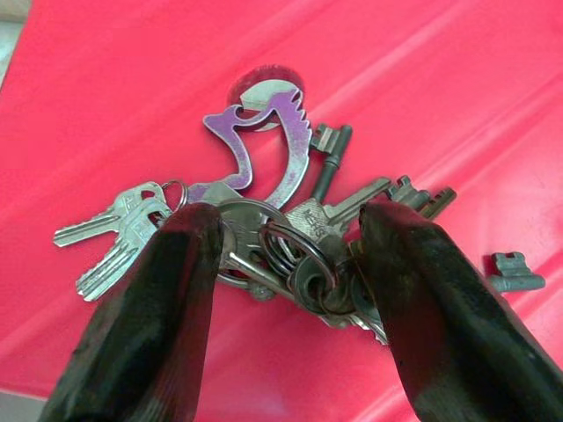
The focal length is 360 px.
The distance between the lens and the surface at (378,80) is 14.4 centimeters.
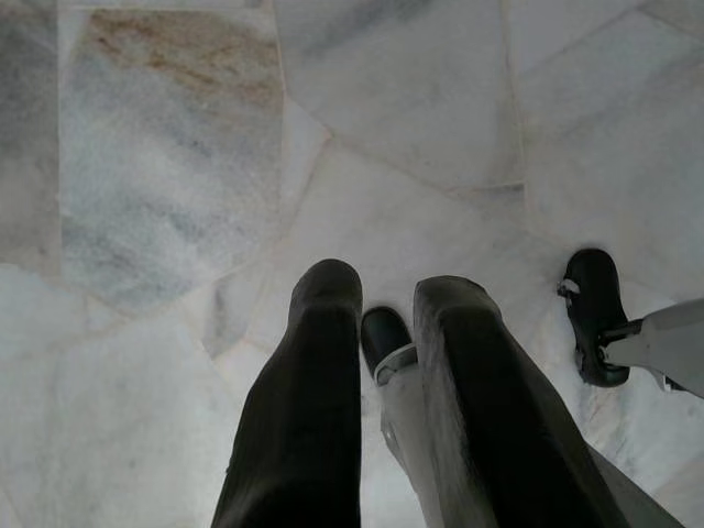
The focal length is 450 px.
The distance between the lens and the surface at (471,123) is 61.4 centimeters.
